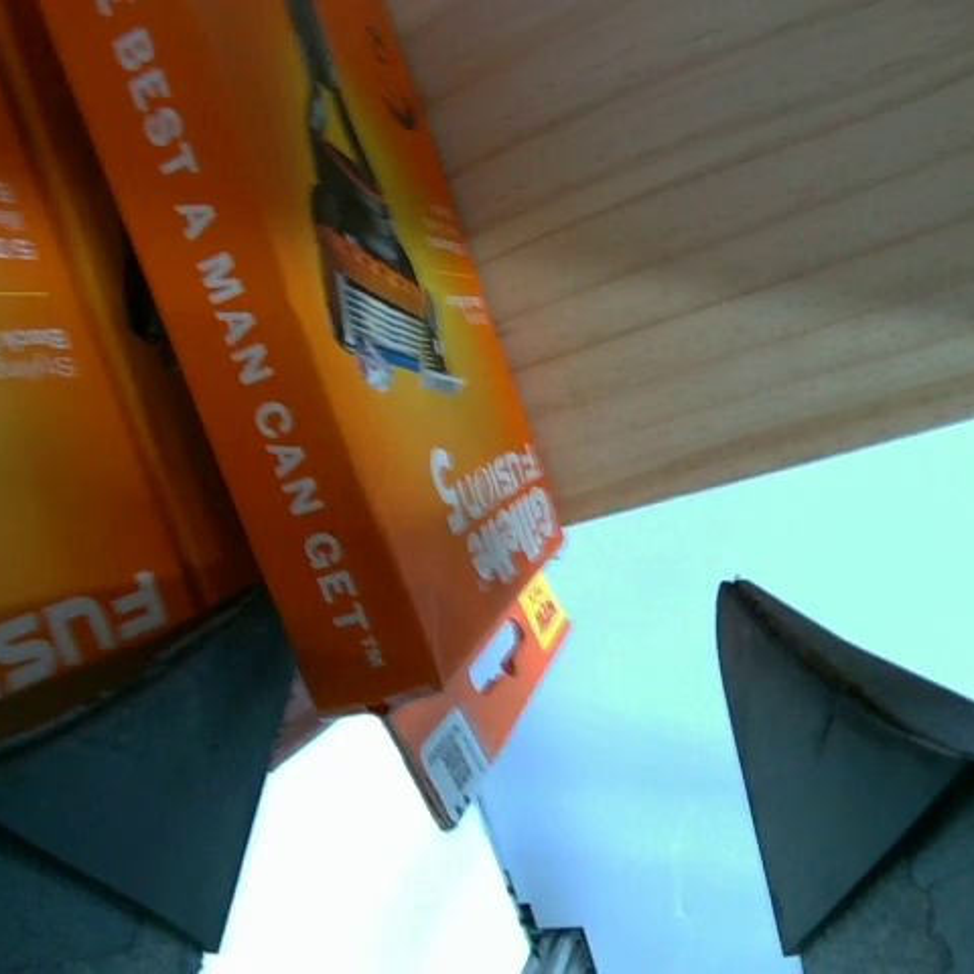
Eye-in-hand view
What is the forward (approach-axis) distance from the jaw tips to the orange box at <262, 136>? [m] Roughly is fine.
0.05m
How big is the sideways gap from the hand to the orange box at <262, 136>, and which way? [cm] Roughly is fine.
4cm left
